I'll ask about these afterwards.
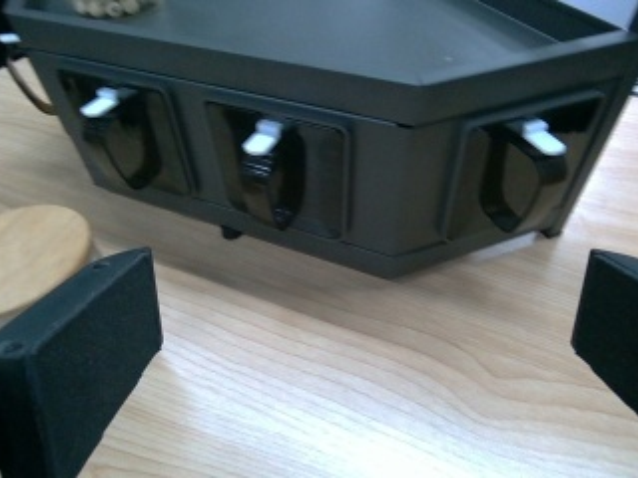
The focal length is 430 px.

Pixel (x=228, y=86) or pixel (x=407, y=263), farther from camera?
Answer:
pixel (x=407, y=263)
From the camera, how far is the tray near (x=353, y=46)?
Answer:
9.5 inches
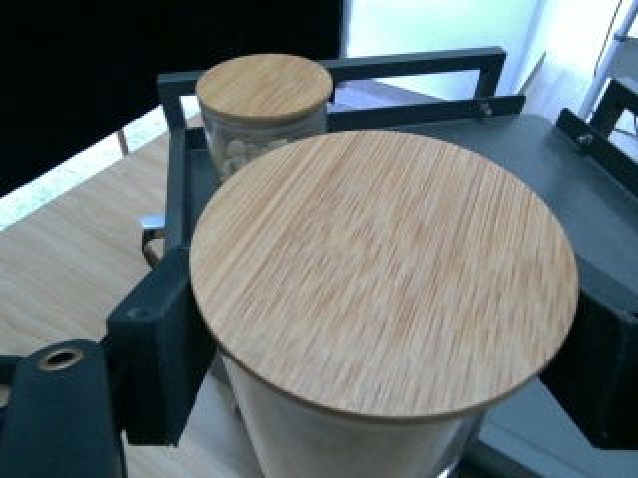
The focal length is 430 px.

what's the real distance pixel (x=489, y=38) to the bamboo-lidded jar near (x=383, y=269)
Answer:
75.2 inches
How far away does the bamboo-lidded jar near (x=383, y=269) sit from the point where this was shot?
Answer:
2.3 inches
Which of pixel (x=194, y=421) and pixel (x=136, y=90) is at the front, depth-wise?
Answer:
pixel (x=194, y=421)
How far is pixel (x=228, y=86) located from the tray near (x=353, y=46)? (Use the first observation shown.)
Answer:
3.0 inches
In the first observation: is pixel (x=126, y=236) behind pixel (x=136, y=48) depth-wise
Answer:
yes
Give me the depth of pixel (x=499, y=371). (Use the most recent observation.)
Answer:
1.9 inches
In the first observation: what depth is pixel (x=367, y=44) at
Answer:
9.6 inches
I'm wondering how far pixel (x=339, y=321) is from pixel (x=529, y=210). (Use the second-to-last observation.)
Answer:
4.6 inches
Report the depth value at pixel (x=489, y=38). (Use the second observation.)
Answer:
65.8 inches
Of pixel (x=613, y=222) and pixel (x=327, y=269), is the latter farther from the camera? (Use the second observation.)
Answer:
no
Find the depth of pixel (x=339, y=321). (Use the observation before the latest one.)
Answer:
9.8 inches
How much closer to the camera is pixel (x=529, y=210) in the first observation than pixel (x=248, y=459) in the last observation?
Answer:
2.2 inches
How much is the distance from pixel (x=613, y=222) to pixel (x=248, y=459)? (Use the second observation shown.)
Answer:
10.4 inches
